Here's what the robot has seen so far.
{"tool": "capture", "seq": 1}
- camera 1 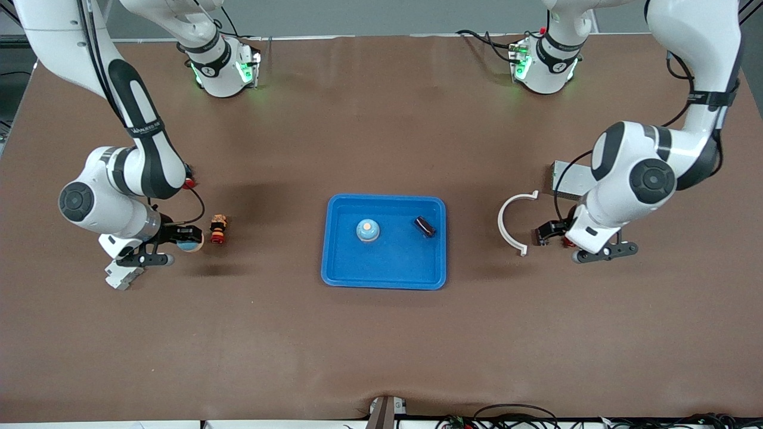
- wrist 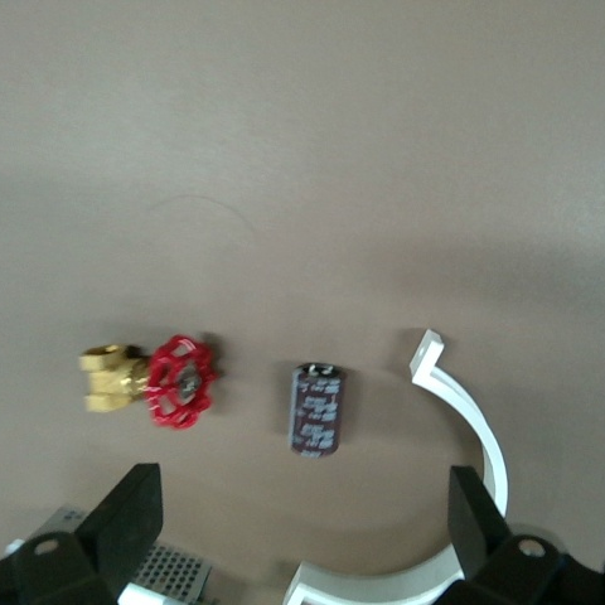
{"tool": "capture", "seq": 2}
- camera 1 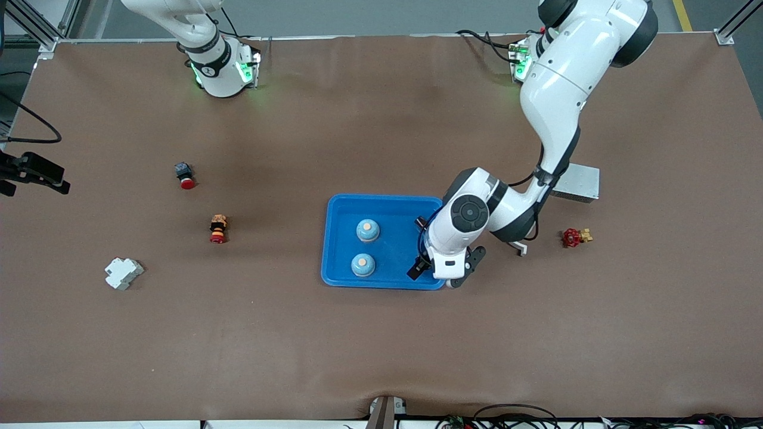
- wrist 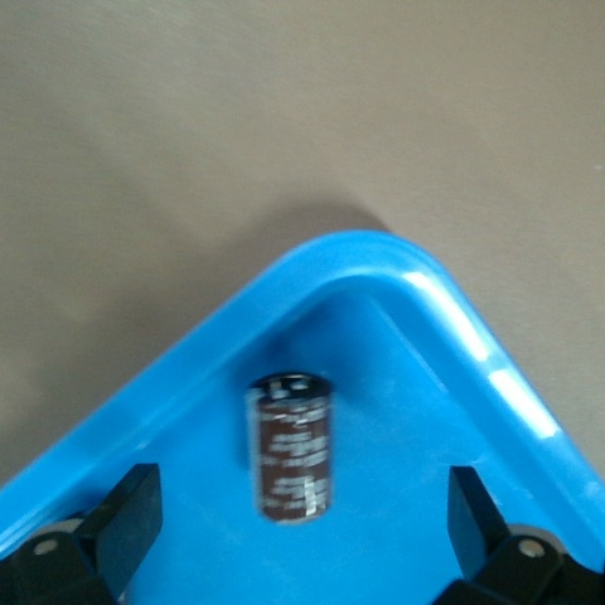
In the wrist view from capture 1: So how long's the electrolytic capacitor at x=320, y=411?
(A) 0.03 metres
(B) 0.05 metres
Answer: (B) 0.05 metres
